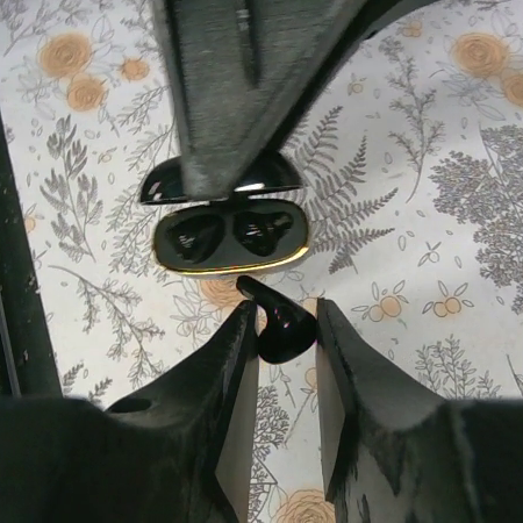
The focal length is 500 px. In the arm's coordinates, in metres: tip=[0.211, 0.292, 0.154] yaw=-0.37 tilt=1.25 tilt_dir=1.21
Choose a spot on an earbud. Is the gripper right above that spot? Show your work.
Earbud: pixel (193, 235)
Going straight down, the gripper lands at: (286, 311)
Error right in the picture ≈ -0.031 m
Error up in the picture ≈ 0.028 m
Picture right, in the arm's axes = (cos(yaw), sin(yaw)) = (cos(-0.37), sin(-0.37)) = (0.932, -0.362)
Picture up, in the arm's axes = (-sin(yaw), cos(yaw)) = (0.362, 0.932)
Move = error right * picture right + error up * picture up = -0.031 * (0.932, -0.362) + 0.028 * (0.362, 0.932) = (-0.019, 0.037) m
Goal = tip + move = (0.211, 0.292) + (-0.019, 0.037) = (0.192, 0.329) m
Length of the move = sqrt((-0.019)^2 + 0.037^2) = 0.042 m
Lined up (within 0.02 m)? 0.042 >= 0.02, so no
